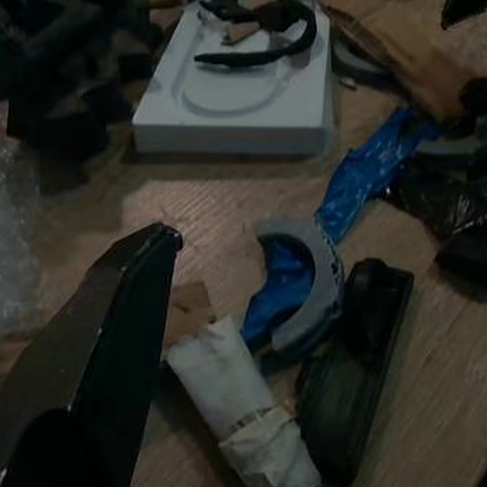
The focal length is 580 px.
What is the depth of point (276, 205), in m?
0.286
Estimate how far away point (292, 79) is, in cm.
33.9
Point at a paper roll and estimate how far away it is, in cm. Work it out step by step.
Pixel: (242, 402)
Edges: (216, 437), (276, 403)
Span in pixels = sqrt((276 - 216)**2 + (437 - 403)**2) = 69 px
Actual span ~ 2.3 cm
Depth = focal length * actual span / span in pixels = 580 * 2.3 / 69 = 19.3 cm
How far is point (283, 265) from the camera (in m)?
0.245
